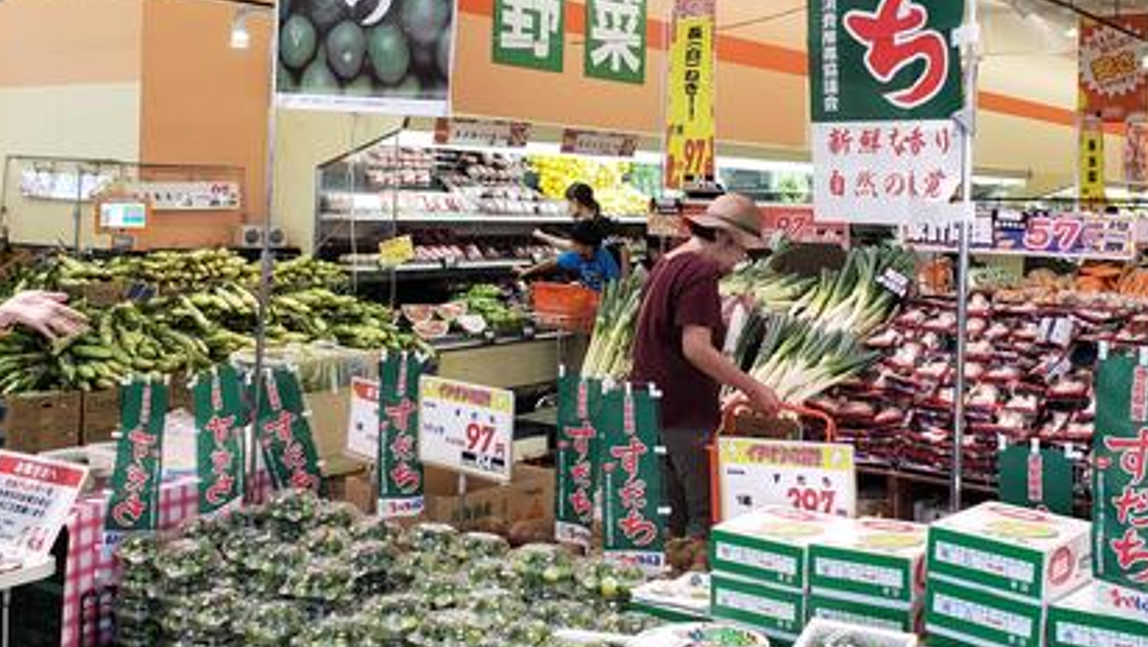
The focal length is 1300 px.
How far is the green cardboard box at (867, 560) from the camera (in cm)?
230.3
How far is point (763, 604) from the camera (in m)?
2.381
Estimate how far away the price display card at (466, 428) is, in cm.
339.8
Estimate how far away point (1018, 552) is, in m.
2.150
